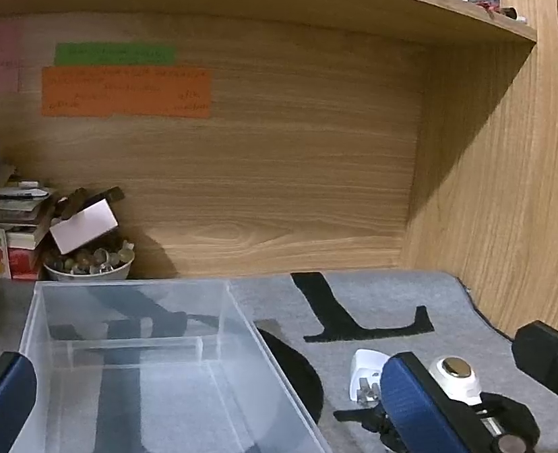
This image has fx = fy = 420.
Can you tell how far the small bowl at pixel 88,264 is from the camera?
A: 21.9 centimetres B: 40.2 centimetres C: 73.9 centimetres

B

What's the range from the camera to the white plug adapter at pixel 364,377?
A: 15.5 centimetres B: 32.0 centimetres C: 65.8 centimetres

B

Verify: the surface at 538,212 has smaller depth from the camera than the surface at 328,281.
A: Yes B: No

A

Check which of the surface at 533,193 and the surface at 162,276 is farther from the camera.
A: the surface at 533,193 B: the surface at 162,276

B

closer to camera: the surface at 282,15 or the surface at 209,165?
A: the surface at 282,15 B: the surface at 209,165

A

